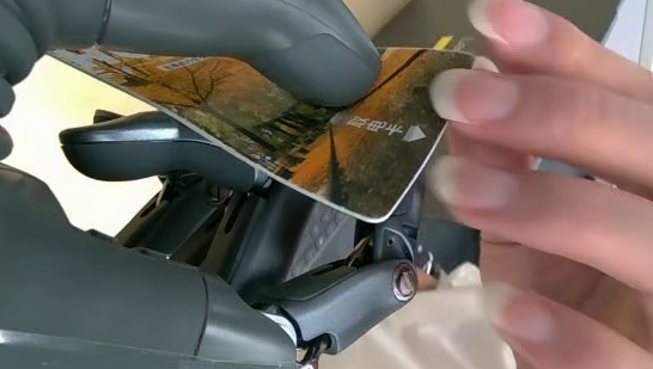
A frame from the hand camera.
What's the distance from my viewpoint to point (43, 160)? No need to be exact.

About 33 cm

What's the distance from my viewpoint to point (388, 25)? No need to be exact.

About 58 cm

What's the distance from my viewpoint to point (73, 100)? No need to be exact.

About 34 cm

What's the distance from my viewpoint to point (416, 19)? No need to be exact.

About 55 cm

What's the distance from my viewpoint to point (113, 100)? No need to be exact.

About 36 cm

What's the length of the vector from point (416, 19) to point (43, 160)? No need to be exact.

About 39 cm

